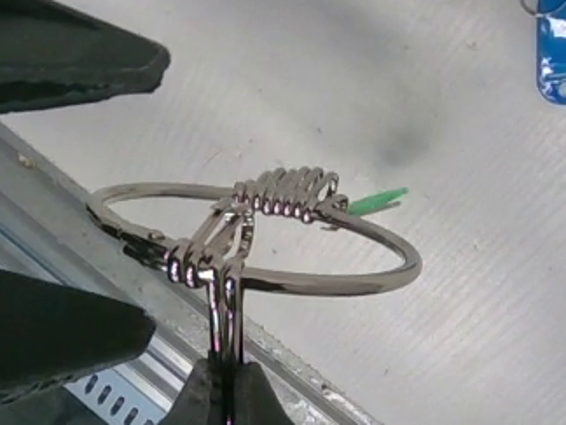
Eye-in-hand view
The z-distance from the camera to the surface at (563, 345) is 31.6 cm.
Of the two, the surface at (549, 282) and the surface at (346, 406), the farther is the surface at (346, 406).
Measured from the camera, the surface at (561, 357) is 31.7 cm away.
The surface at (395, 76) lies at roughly 31.0 cm from the camera.
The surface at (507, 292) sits 31.8 cm from the camera.
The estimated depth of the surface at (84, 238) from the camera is 38.6 cm.
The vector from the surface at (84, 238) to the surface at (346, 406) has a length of 17.5 cm.
